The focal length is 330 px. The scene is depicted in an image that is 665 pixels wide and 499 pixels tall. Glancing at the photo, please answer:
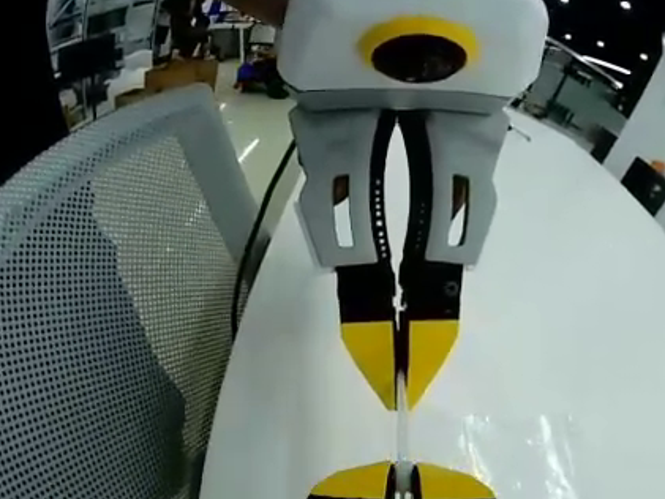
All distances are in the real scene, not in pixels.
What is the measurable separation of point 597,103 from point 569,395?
561.0cm

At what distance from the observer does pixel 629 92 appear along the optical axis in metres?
2.02

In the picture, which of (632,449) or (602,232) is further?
(602,232)

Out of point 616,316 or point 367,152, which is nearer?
point 367,152

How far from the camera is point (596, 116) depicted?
11.989ft

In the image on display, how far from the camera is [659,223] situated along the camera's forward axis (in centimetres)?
162.3

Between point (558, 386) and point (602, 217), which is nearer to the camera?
point (558, 386)

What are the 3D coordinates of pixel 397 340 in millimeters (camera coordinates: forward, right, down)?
(163, 32, 46)

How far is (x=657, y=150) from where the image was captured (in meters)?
1.59

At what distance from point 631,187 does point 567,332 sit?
252.7cm

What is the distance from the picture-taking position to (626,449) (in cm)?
18.0

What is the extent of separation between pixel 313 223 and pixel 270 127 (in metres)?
2.91

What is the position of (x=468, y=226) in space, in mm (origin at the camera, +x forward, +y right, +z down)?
(138, 59, -11)

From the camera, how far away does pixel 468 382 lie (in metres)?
0.23

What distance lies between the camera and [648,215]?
0.85 m

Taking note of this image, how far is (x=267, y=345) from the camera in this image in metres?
0.23

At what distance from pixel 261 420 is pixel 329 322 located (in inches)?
3.79
